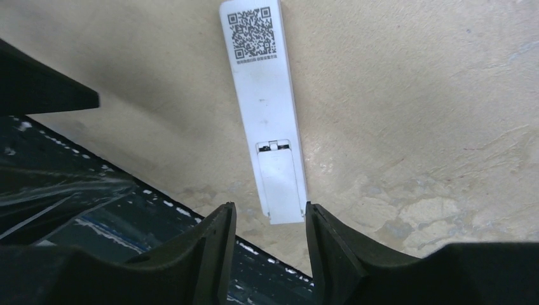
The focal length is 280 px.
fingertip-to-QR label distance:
104 mm.
